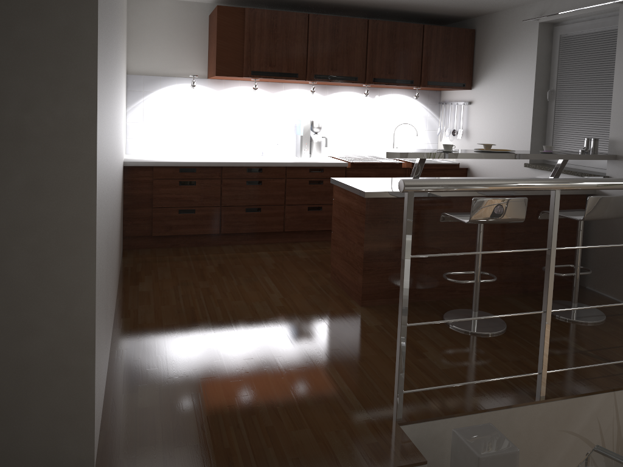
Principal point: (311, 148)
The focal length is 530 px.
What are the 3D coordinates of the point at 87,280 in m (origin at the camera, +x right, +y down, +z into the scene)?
(-0.78, 0.46, 1.85)

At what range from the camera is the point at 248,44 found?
16.1ft

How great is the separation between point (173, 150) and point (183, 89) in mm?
630

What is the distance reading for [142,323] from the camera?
10.5 ft

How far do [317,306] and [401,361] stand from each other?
4.48 feet

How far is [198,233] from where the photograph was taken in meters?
4.92

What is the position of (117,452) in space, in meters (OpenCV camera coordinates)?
(-0.73, 1.15, 2.02)

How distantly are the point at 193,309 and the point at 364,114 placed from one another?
3229mm

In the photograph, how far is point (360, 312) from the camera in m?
3.50

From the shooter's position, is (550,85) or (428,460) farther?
(550,85)

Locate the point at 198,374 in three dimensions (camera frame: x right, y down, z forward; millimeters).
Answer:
(-555, 1114, 2619)

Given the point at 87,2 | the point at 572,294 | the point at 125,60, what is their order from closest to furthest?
the point at 87,2
the point at 572,294
the point at 125,60

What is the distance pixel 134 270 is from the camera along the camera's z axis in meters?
4.18

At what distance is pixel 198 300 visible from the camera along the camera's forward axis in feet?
11.8

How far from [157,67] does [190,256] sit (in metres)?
1.93

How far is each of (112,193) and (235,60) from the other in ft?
7.50

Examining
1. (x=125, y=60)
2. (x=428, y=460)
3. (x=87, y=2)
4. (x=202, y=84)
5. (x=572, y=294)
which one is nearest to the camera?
(x=87, y=2)

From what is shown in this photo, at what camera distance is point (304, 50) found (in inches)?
200

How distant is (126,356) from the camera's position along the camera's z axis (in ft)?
9.12

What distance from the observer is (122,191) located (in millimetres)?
4537

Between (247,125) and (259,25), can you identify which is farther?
(247,125)

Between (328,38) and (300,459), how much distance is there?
3848 mm

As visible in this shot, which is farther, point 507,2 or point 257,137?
point 257,137
